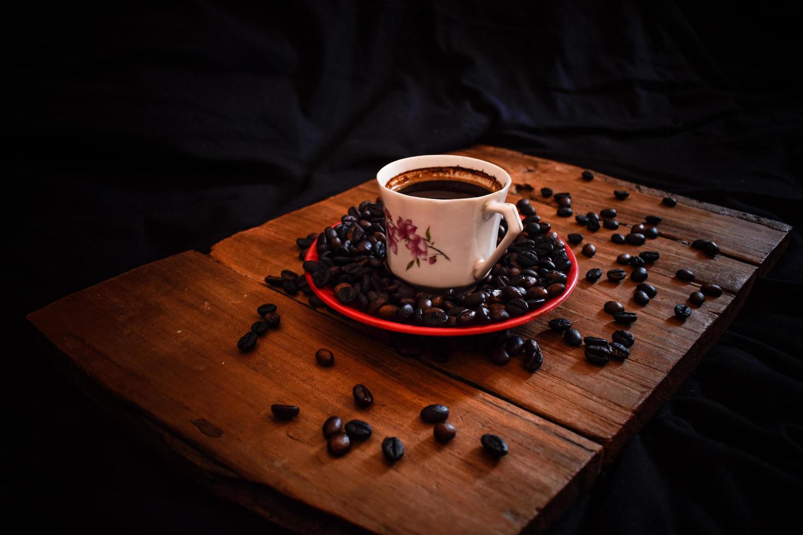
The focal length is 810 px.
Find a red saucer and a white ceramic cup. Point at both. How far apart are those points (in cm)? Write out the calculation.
Red saucer: at (439, 331), depth ≈ 41.1 cm
White ceramic cup: at (446, 227), depth ≈ 43.1 cm
Gap across the image ≈ 5.4 cm
Depth gap = 43.1 − 41.1 = 2.0 cm
Total distance = √(gap across the image² + depth gap²) = √(5.4² + 2.0²) = 5.8 cm
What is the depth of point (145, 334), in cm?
45.7
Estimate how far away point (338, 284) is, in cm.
45.3
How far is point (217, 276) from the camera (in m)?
0.513
